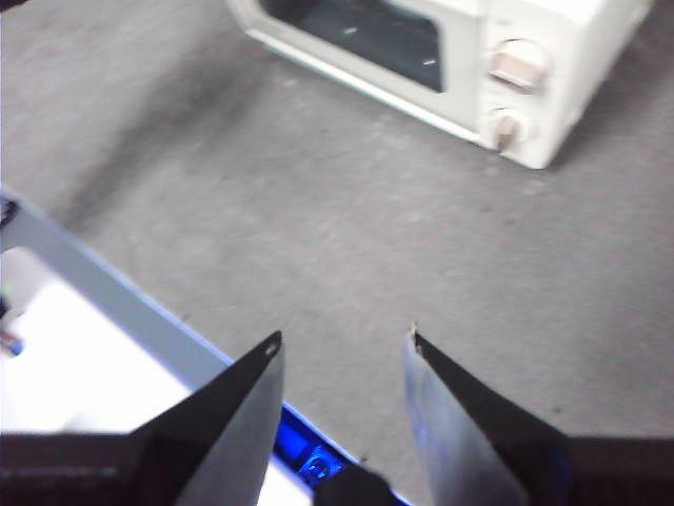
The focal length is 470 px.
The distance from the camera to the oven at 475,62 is 14.1 in.
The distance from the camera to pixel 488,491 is 3.0 in.
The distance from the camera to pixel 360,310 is 17.5 in.
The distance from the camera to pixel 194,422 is 3.2 in.
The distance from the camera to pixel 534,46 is 12.0 in.
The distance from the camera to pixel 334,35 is 17.9 in.
